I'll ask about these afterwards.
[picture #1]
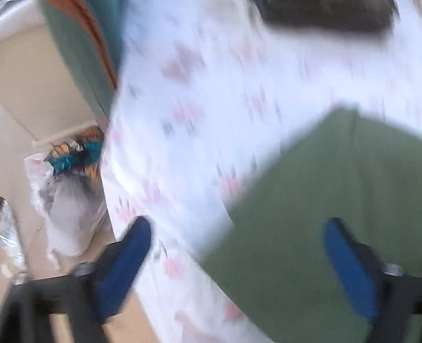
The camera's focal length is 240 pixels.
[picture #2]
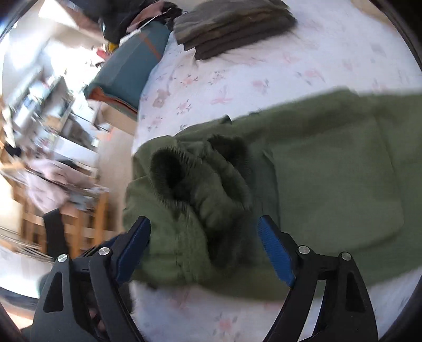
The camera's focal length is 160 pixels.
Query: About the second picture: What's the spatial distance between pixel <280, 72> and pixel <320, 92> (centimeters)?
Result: 9.5
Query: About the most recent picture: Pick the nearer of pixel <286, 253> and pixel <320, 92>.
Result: pixel <286, 253>
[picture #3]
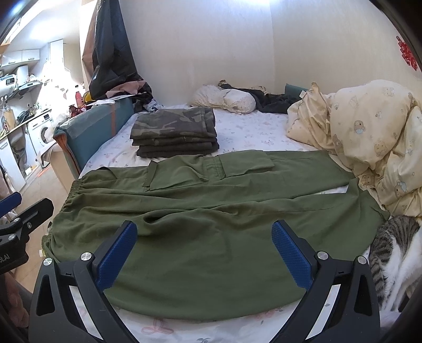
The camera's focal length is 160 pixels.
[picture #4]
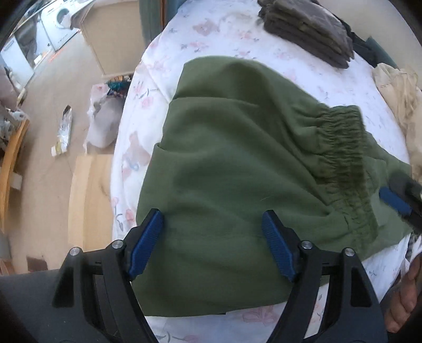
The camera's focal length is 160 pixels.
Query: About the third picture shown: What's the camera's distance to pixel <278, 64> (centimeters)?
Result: 132.8
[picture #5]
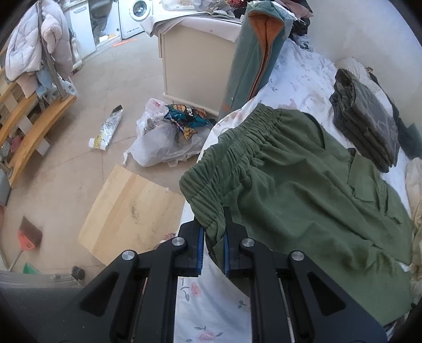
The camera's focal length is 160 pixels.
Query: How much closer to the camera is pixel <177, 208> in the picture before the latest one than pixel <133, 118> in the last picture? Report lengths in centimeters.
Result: 73.1
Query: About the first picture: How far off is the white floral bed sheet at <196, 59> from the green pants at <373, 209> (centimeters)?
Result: 29.3
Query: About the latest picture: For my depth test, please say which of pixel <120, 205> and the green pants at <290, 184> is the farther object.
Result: pixel <120, 205>
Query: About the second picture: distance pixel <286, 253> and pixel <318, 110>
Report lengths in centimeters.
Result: 18.3
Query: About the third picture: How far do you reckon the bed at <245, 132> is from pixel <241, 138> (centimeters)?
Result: 9.1
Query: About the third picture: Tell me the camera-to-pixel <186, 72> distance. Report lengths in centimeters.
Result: 137.3
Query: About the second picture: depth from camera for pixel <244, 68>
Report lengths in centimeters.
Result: 29.6
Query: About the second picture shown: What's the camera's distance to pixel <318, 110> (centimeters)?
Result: 15.7
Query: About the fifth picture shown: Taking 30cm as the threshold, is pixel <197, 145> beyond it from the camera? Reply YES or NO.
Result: YES
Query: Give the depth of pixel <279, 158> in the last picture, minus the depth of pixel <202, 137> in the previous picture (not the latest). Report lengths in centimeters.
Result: 11.9
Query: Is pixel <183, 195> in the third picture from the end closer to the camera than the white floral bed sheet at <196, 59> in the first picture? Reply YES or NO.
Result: NO
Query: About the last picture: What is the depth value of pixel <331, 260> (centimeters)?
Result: 17.9
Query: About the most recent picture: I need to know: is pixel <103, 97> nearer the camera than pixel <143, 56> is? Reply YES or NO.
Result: YES
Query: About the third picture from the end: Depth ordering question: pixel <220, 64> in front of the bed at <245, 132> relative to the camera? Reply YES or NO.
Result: NO
